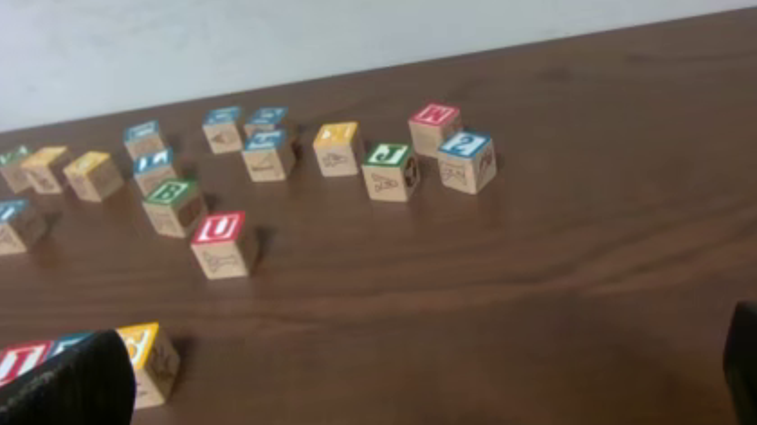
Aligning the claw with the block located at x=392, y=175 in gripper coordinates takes 1.6 centimetres to the left and 10.7 centimetres down.
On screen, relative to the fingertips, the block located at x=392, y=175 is higher.
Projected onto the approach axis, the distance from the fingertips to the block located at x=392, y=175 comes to 29.0 centimetres.
